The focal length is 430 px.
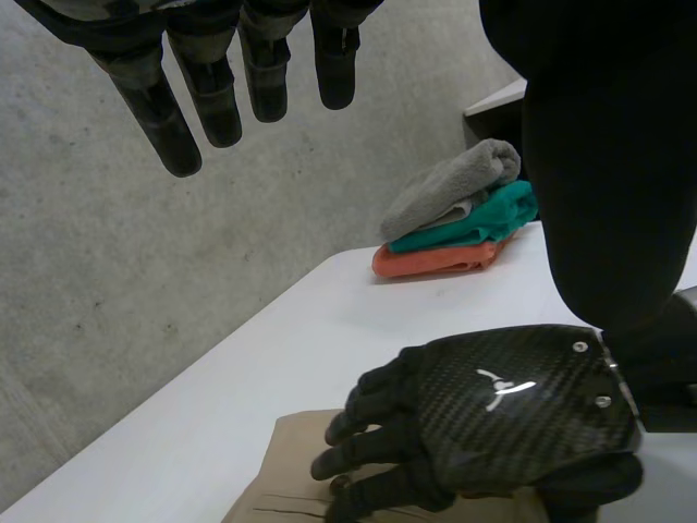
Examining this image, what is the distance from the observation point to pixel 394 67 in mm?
1320

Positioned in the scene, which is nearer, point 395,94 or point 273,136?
point 273,136

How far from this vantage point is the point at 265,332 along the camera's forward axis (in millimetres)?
738

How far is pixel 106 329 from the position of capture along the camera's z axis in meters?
0.636

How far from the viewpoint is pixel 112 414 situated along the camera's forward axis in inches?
24.92

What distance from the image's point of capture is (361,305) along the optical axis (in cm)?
68.3

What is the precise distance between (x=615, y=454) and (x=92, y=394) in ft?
2.165

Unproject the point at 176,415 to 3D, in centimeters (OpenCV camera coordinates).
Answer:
(-23.5, 20.5, 57.9)

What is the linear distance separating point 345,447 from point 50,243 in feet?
1.823

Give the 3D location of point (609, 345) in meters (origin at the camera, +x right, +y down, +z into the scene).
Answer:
(0.125, 0.039, 0.205)

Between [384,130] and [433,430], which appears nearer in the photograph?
[433,430]

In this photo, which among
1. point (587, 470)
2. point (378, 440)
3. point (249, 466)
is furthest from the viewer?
point (249, 466)

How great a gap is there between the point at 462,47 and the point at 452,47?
0.102m

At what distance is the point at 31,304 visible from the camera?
56.7cm

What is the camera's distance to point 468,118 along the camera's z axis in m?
1.721

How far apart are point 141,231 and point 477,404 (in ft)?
2.096

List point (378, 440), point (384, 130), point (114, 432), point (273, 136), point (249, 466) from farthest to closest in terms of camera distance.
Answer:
point (384, 130), point (273, 136), point (114, 432), point (249, 466), point (378, 440)

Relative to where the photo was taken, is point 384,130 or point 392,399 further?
point 384,130

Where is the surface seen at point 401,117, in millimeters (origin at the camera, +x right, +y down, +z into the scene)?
(161, -460, 1327)

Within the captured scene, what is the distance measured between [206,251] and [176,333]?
0.511 feet

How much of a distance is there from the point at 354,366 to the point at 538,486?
346 millimetres

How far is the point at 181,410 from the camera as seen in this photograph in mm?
592

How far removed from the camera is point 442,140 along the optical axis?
5.039ft
